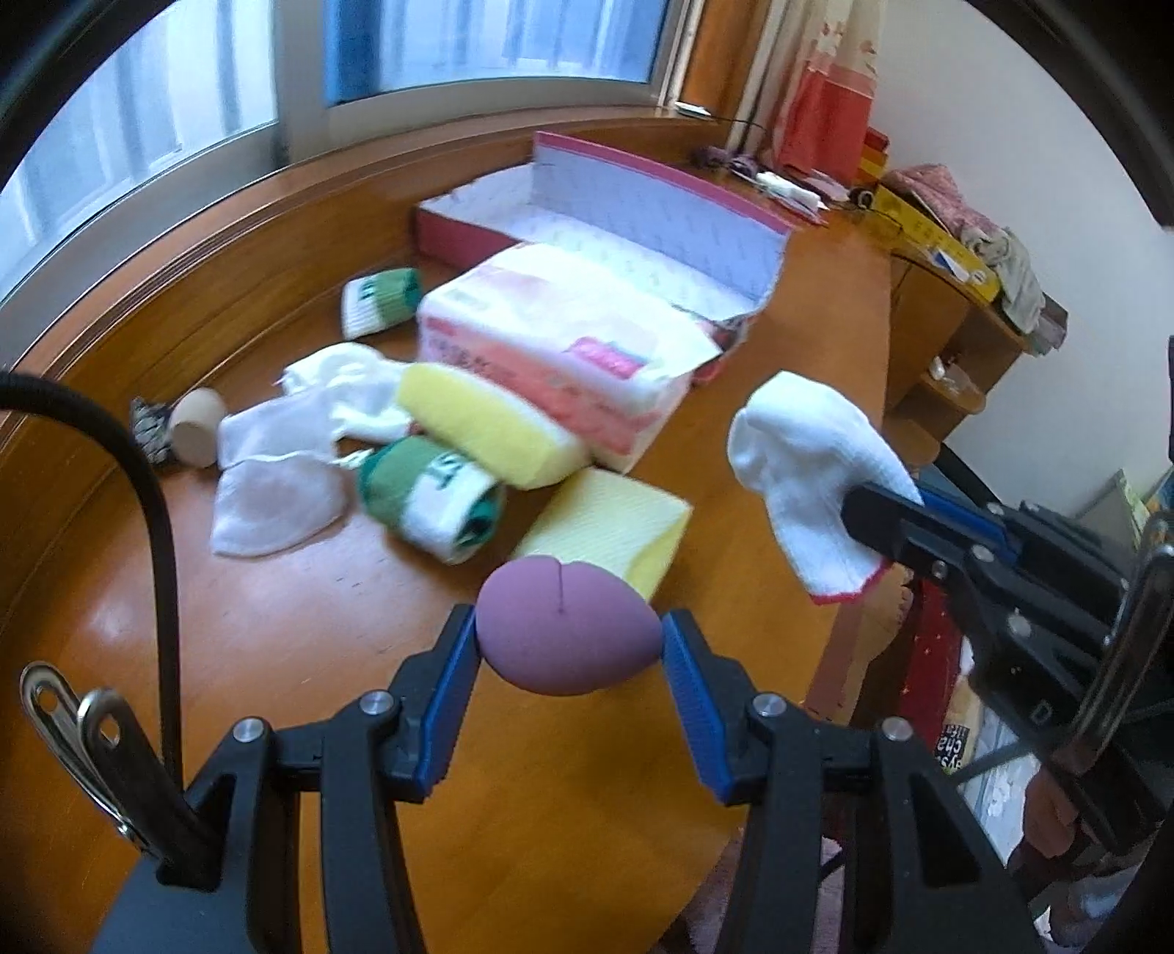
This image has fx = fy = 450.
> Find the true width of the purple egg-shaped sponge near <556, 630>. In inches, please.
1.2 in
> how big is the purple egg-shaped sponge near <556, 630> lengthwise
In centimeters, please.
4.4 cm
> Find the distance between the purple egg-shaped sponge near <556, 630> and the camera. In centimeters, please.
9.8 cm
